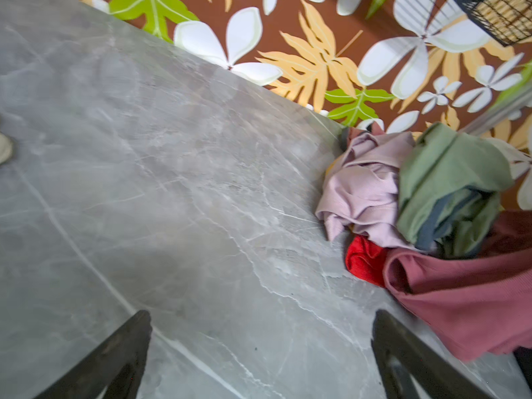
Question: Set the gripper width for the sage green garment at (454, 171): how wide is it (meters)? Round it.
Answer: Around 0.15 meters, I'd say.

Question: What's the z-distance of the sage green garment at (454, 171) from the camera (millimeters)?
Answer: It's roughly 299 millimeters from the lens.

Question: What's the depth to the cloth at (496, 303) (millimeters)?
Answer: It's about 257 millimeters away.

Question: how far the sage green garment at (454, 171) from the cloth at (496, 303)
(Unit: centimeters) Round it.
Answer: They're about 15 centimeters apart.

